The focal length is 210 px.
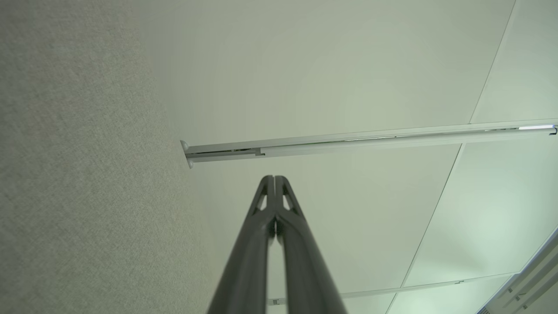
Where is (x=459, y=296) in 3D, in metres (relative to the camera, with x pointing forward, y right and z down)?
(1.402, 1.221, 0.896)

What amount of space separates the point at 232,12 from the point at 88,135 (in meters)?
0.54

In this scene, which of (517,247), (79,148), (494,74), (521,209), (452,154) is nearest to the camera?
(79,148)

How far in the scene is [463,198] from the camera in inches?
36.88

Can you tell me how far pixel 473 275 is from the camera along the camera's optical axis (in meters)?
1.29

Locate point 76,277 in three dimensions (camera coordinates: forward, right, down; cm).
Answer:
(15.4, -15.6, 8.5)

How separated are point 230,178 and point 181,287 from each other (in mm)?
530

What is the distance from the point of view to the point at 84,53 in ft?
0.60

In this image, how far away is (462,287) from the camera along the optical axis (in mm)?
1342

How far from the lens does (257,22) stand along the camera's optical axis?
578 millimetres

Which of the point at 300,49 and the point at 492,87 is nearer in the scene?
the point at 300,49

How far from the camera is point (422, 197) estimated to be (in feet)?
3.13

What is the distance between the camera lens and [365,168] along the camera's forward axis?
2.806 feet

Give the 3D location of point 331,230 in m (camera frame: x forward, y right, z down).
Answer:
(1.010, 0.242, 0.303)

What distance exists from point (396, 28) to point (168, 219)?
0.76m

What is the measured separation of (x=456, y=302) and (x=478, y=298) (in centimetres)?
15.3

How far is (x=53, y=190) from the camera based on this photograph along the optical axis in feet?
0.47

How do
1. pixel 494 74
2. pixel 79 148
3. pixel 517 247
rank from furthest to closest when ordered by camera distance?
pixel 517 247 > pixel 494 74 > pixel 79 148

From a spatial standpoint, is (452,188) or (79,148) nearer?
(79,148)

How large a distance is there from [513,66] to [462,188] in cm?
49.1

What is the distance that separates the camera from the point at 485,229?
1.06 meters

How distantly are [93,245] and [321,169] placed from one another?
0.74 m

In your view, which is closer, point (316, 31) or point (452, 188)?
point (316, 31)
